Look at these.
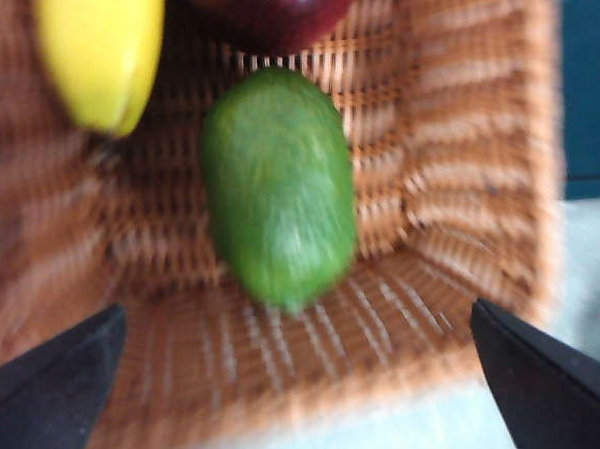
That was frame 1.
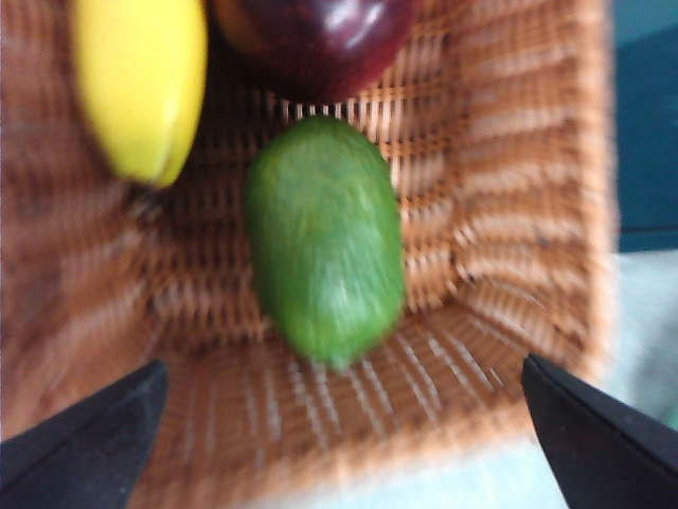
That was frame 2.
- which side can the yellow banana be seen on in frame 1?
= left
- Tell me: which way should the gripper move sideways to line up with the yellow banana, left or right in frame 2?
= left
